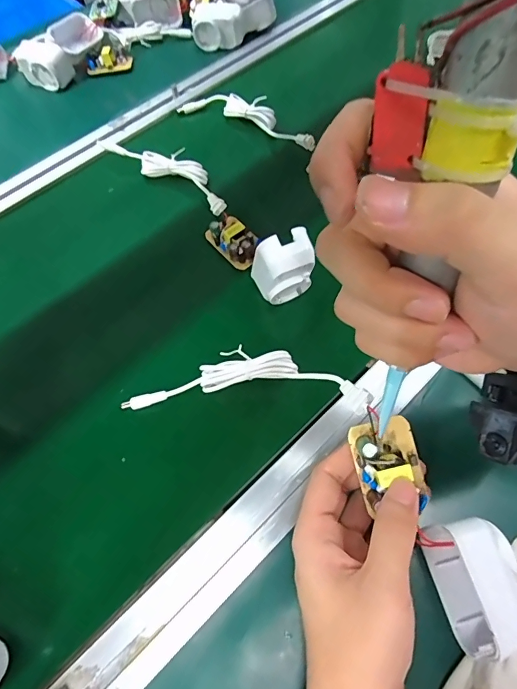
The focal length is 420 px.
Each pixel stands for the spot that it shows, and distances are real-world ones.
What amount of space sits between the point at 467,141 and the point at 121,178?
0.445 m

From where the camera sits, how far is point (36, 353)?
19.35 inches

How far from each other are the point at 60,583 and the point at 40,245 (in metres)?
0.360

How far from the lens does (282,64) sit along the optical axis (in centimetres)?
64.0

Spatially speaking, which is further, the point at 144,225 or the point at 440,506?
the point at 144,225

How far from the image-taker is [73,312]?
0.513 meters

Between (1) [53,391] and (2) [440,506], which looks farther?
(1) [53,391]

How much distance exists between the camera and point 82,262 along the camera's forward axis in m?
0.508

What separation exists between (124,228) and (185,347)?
0.163 metres

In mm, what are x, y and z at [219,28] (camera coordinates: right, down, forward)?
(-54, -432, 570)

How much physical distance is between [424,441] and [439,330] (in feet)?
0.681

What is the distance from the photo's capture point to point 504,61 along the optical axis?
10.3cm

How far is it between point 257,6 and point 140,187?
32.9 cm

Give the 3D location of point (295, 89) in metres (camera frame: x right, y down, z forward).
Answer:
(0.059, -0.412, 0.673)

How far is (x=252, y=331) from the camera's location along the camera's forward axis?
53.4 centimetres

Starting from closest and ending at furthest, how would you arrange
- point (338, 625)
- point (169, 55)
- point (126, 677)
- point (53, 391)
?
1. point (338, 625)
2. point (126, 677)
3. point (53, 391)
4. point (169, 55)

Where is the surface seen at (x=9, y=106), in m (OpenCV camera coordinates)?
(-0.374, -0.357, 0.627)

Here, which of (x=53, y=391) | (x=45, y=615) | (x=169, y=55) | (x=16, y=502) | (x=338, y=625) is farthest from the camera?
(x=169, y=55)

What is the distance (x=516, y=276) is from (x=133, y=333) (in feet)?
1.558

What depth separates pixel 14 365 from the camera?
0.476 meters

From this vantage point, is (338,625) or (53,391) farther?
(53,391)

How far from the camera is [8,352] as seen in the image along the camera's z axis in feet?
1.560

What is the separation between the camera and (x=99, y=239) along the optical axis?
0.505 meters
